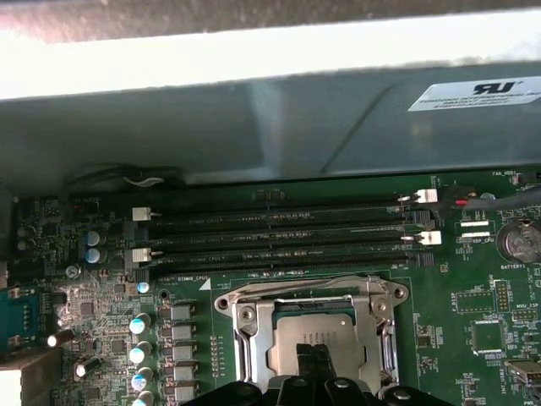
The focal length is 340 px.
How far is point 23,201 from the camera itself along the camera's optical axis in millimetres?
185

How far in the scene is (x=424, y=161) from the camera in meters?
0.16

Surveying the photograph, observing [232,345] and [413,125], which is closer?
[413,125]

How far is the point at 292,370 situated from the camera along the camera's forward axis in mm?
170

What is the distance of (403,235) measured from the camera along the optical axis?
6.91 inches

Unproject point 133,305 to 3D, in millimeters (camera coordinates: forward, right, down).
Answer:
(181, -75, 53)

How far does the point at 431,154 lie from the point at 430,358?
10.8 centimetres

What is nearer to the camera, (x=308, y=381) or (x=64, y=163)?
(x=308, y=381)

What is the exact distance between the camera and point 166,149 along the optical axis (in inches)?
4.80

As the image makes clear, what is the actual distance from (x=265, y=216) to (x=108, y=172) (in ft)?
0.26

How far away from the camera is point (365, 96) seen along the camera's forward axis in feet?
0.25

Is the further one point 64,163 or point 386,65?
point 64,163

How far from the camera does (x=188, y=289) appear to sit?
0.593 ft

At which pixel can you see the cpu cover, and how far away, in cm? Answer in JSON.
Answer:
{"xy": [313, 326], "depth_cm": 17.0}

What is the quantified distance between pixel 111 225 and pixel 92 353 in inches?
2.76

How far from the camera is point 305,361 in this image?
12.9 cm

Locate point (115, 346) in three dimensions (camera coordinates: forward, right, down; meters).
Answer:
(0.179, -0.083, 0.075)

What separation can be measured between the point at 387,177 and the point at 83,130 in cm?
14.5
